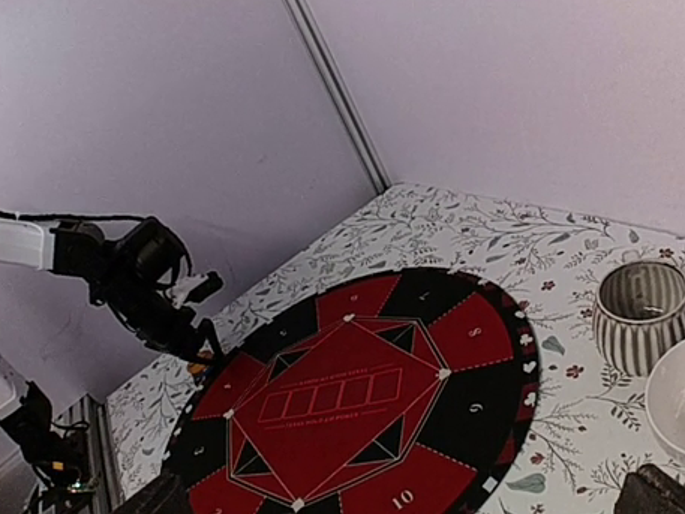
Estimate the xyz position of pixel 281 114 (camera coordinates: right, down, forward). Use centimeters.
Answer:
(-12.0, -27.0, 94.9)

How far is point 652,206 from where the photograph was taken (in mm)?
520

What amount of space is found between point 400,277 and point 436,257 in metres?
0.062

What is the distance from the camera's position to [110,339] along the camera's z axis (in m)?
0.887

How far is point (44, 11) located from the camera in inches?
27.80

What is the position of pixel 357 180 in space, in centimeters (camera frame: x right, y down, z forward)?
(3.0, -15.8, 105.3)

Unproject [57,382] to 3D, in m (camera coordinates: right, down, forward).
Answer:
(-0.547, 0.238, 0.856)

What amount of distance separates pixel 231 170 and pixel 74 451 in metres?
0.564

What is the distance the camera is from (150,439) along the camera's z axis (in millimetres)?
667

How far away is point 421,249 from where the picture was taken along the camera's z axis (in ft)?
2.495

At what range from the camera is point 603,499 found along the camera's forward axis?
322 millimetres

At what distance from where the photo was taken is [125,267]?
62.2 centimetres

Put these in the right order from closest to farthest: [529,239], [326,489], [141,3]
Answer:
[326,489], [529,239], [141,3]

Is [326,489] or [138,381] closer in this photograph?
[326,489]

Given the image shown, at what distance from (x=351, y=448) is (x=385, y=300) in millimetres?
245

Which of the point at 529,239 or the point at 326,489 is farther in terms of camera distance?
the point at 529,239

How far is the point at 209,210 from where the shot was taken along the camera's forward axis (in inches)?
36.51

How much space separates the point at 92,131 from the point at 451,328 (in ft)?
2.212

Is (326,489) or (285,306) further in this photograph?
(285,306)

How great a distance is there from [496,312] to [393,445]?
0.198m

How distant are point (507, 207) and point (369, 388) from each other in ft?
1.202

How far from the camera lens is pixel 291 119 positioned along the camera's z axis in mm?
961

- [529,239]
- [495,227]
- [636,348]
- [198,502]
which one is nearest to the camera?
[636,348]
